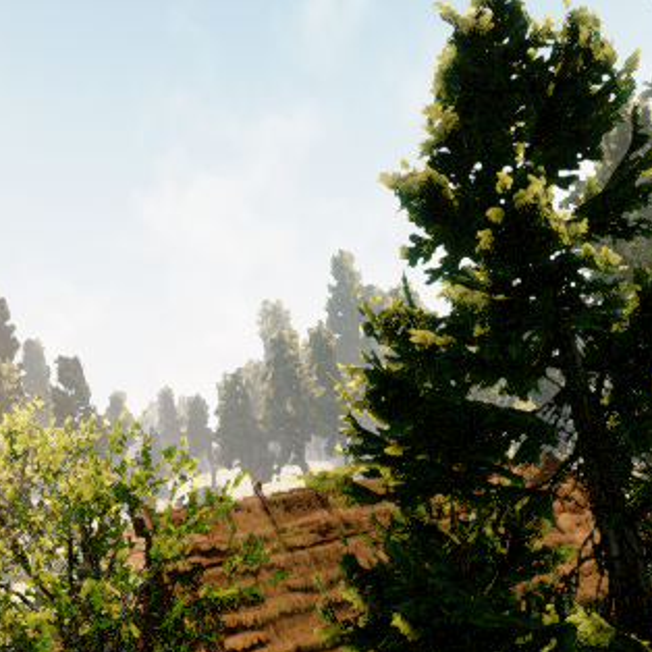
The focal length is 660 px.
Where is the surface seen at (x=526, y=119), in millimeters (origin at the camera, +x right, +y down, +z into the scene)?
(2042, -2038, 6914)

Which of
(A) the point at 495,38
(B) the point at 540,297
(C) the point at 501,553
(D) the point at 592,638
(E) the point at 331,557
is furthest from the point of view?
(E) the point at 331,557

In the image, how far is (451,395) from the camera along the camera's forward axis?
586 cm

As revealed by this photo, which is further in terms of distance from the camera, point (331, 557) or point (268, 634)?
point (331, 557)

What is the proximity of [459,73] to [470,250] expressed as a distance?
1638 millimetres

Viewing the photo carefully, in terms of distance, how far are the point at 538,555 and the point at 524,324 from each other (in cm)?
608

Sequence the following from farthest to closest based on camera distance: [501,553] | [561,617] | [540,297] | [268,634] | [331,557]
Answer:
[331,557] → [268,634] → [501,553] → [561,617] → [540,297]

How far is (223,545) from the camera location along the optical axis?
57.6 ft

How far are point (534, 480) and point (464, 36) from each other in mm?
45666

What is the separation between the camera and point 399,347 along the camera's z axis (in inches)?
247

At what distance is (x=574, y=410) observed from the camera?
640 centimetres

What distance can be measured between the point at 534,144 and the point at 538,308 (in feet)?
6.34

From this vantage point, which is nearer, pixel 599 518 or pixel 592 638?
pixel 592 638

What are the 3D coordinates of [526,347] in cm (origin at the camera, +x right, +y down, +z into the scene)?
(191, 23, 624)

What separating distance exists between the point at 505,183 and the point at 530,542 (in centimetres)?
717

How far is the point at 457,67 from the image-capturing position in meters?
6.51

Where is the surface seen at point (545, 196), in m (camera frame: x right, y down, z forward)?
(1.62, -0.92, 4.94)

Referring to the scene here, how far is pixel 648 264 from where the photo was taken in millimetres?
70501

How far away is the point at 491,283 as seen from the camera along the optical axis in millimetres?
5809

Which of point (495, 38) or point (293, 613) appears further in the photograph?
point (293, 613)

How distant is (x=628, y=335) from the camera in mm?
7175

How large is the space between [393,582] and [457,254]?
3.34m

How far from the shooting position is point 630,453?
6.77 m
